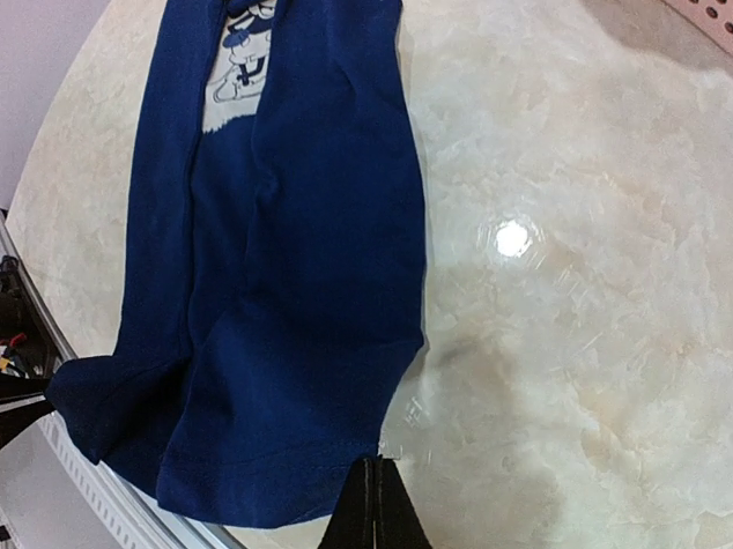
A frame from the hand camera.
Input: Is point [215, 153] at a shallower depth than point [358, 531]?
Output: nope
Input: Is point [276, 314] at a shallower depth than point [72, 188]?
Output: yep
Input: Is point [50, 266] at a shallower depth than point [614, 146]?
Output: nope
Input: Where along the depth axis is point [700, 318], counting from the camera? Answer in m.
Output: 0.156
